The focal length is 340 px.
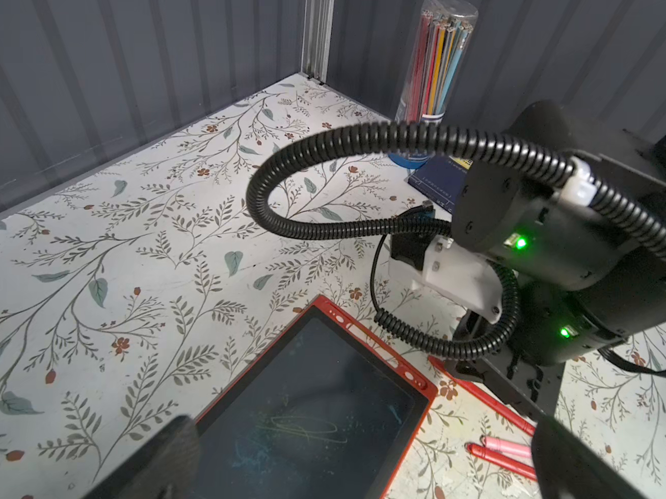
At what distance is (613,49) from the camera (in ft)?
1.378

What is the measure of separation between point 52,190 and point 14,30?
14.8 centimetres

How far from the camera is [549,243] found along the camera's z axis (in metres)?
0.128

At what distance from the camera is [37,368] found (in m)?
0.290

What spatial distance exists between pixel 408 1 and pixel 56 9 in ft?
1.520

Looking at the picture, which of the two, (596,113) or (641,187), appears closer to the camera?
(641,187)

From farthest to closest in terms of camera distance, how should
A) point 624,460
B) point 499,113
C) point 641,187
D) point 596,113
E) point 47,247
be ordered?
point 499,113
point 596,113
point 47,247
point 624,460
point 641,187

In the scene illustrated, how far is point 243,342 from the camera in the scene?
32.2 centimetres

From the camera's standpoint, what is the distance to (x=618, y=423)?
31.4 cm

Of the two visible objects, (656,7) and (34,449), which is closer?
(34,449)

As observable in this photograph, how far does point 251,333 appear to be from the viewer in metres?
0.328

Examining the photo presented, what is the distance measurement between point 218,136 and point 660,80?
0.604 m

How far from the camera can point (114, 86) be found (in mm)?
427

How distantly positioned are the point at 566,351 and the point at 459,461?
0.152 meters

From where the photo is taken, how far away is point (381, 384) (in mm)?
310

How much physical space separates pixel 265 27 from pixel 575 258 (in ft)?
1.962

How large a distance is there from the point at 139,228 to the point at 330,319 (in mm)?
225

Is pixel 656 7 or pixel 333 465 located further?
pixel 656 7

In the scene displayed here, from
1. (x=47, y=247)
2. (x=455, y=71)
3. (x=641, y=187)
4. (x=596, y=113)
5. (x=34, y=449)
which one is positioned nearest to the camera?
(x=641, y=187)

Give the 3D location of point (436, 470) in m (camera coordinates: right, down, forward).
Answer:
(0.085, 0.166, 0.275)

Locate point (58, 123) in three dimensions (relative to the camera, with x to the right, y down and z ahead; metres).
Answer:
(-0.299, -0.131, 0.400)

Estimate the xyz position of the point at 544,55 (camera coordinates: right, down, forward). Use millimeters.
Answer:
(312, -267, 468)

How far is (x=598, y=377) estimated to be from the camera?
1.122 ft
